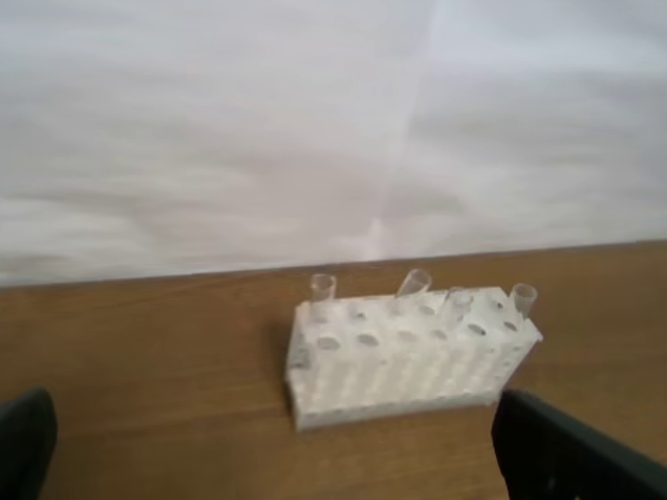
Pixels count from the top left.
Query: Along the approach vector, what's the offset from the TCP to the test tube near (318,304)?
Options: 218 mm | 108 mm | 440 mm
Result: 218 mm
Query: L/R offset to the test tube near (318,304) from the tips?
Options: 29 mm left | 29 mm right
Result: 29 mm right
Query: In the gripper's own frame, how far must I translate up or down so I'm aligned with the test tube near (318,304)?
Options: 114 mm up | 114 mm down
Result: 114 mm down
